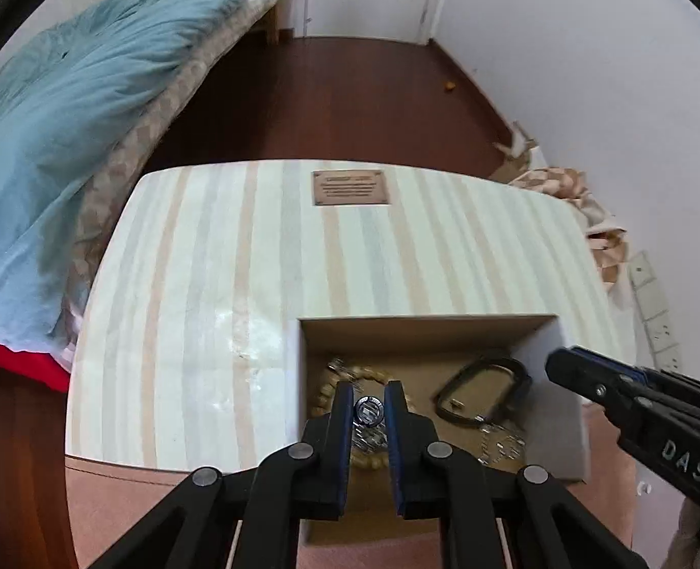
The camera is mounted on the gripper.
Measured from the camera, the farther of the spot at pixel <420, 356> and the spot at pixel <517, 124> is the spot at pixel <517, 124>.
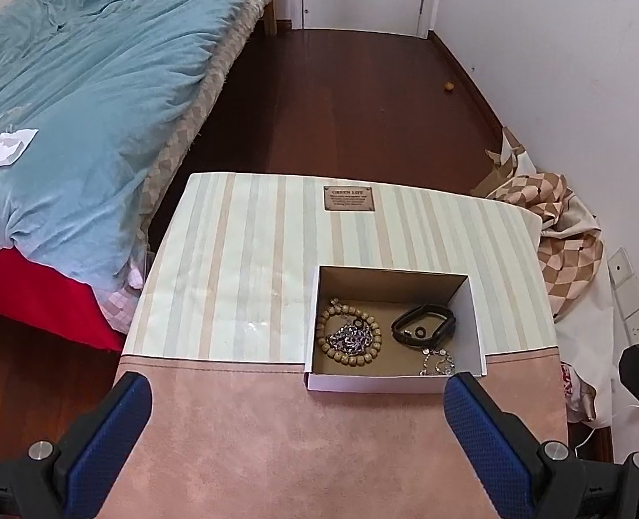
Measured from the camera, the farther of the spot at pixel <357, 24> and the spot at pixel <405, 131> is the spot at pixel <357, 24>.
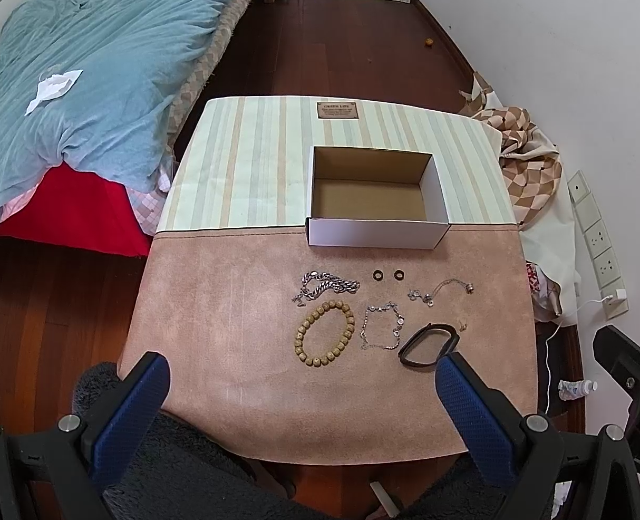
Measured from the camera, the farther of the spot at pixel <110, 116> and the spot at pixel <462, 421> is the spot at pixel <110, 116>.
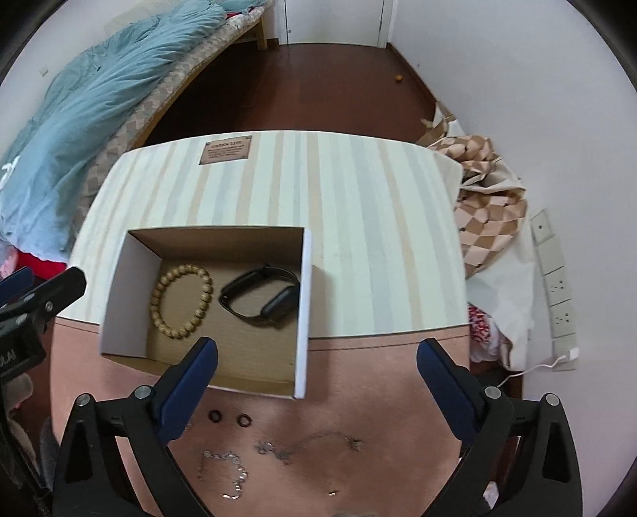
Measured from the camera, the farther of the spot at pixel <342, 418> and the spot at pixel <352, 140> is the spot at pixel <352, 140>.
